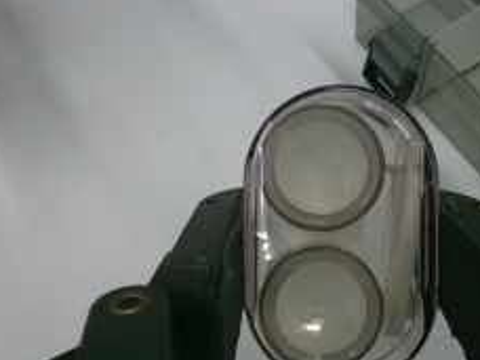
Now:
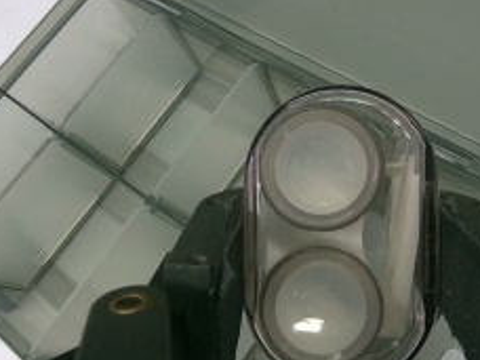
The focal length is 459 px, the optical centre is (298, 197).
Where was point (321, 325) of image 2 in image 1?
moved
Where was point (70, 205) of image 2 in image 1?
out of view
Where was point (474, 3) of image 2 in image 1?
out of view
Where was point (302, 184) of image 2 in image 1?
moved
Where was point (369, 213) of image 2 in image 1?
moved
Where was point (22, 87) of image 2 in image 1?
out of view
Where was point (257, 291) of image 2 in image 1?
on the gripper
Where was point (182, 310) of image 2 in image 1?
on the gripper
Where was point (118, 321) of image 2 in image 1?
on the gripper
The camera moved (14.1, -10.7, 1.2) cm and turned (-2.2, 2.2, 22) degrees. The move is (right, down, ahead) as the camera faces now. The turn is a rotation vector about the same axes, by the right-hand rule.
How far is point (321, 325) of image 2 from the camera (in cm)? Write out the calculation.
Same point in image 1: it moved, so can't triangulate
Depth by eye: about 8.4 cm
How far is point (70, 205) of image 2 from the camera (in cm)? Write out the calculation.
Same point in image 1: out of view, so can't triangulate
Depth by eye: about 19.3 cm
